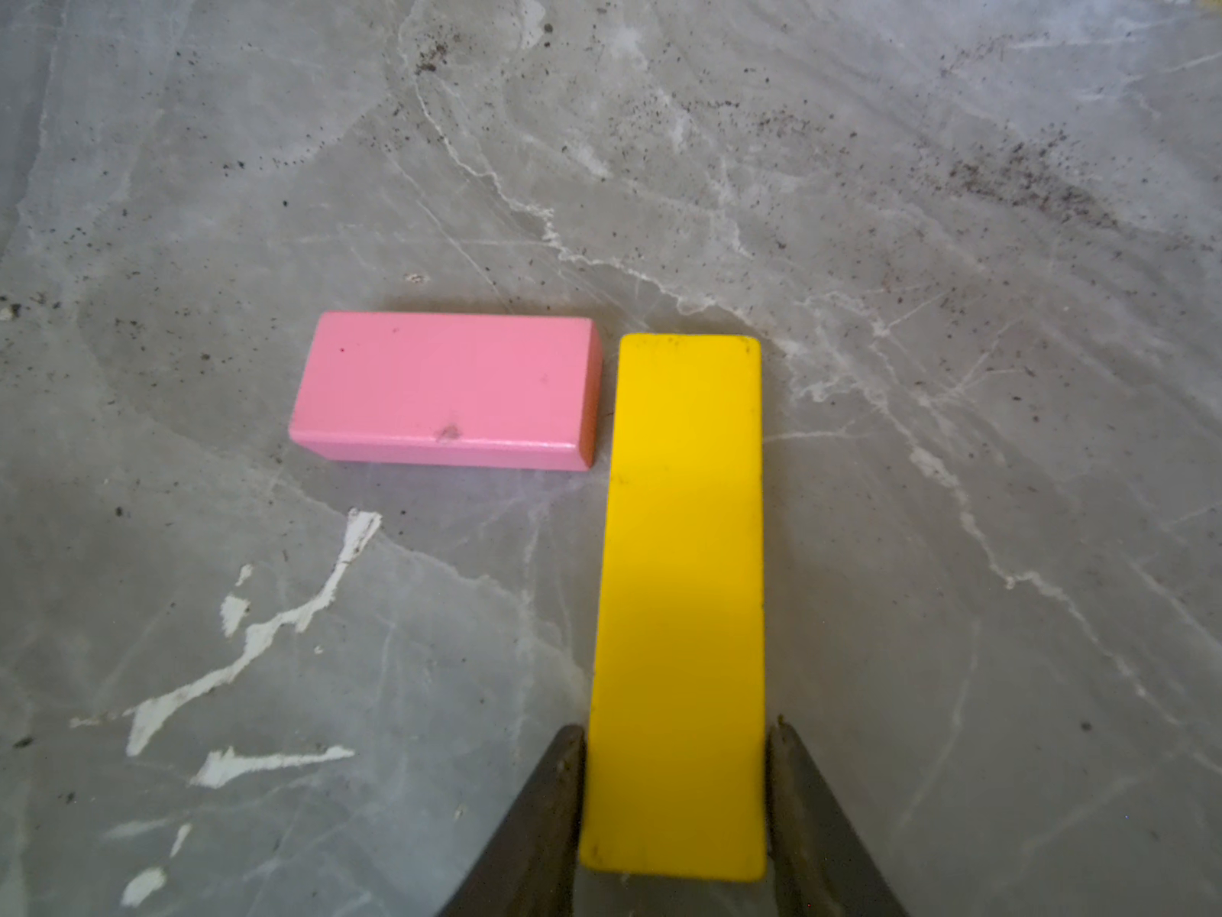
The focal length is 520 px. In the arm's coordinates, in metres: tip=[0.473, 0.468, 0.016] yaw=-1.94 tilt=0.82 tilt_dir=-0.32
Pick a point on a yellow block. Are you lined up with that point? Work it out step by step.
Yellow block: at (675, 730)
Where the gripper would land, going straight down: (665, 755)
Offset right in the picture ≈ 0.002 m
Offset up in the picture ≈ 0.005 m
Picture right, in the arm's axes = (cos(yaw), sin(yaw)) = (cos(-1.94), sin(-1.94)) = (-0.361, -0.933)
Picture up, in the arm's axes = (-sin(yaw), cos(yaw)) = (0.933, -0.361)
Move = offset right × picture right + offset up × picture up = 0.002 × (-0.361, -0.933) + 0.005 × (0.933, -0.361) = (0.004, -0.004) m
New position = tip + move = (0.473, 0.468) + (0.004, -0.004) = (0.477, 0.464) m
Distance to move = √(0.004² + (-0.004)²) = 0.006 m
Lined up (within 0.02 m)? 0.006 < 0.02, so yes
